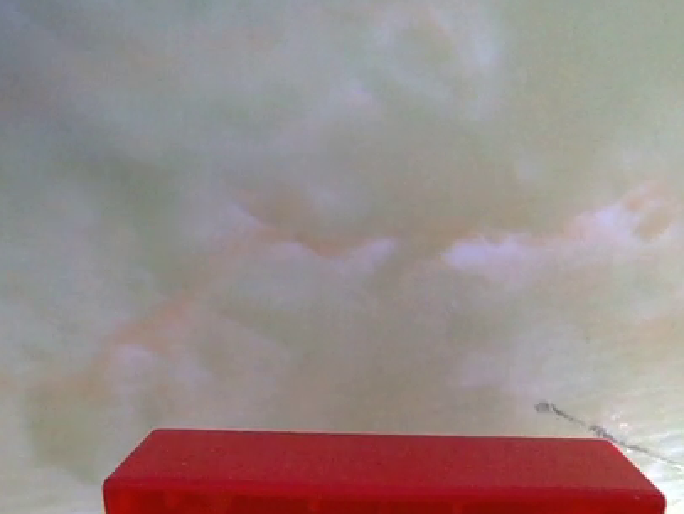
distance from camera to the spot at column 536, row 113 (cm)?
11.8 cm

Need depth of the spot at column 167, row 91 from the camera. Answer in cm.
12.0 cm

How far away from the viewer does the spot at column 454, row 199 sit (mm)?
119 mm

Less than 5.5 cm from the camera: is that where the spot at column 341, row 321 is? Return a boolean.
False

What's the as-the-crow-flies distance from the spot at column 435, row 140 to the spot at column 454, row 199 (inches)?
0.4 in

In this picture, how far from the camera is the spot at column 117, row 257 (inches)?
4.8 in

